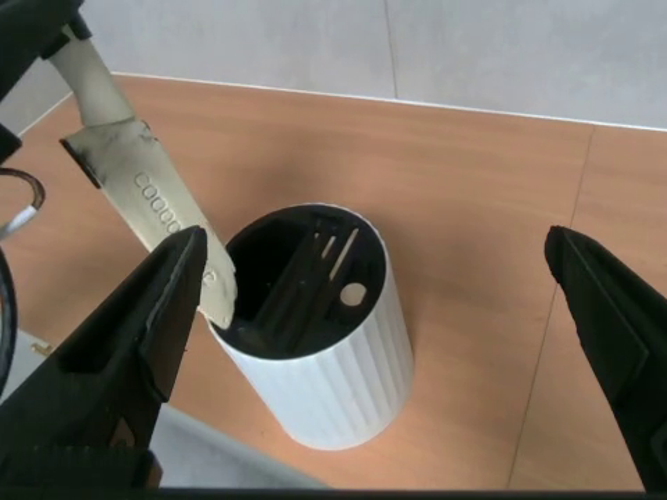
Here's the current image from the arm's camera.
Between the point at (471, 275) and the holder at (325, 368), the more distant from the lens is the point at (471, 275).
Out of the point at (525, 371) and the point at (500, 25), the one further from the camera is the point at (500, 25).
The point at (525, 371) and the holder at (325, 368) sit about 10.0 inches from each other.
